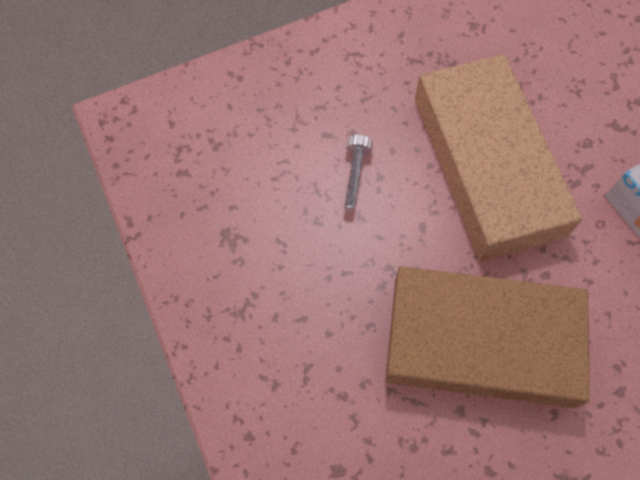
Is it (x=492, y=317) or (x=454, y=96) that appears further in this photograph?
(x=454, y=96)

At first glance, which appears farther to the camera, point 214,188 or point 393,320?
point 214,188

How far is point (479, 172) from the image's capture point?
0.336 metres

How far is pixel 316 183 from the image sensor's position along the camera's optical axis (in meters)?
0.362

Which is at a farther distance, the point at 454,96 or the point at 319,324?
the point at 454,96

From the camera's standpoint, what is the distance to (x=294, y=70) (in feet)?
1.281

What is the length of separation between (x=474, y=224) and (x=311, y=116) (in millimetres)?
112

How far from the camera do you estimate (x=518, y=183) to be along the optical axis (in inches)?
13.13

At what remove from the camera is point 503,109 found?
1.148 ft

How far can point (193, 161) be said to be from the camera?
0.368 m

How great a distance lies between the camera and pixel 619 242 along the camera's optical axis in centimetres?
34.6

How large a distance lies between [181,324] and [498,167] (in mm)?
178

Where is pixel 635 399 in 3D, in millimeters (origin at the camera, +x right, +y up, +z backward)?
(149, -76, -316)

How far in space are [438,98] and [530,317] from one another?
0.124 metres

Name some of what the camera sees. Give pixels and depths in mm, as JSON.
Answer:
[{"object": "box", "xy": [495, 158], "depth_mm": 339}]

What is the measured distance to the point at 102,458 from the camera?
1048 millimetres

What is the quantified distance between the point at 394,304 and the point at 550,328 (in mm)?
72

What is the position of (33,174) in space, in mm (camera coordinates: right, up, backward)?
(-533, 122, -1242)
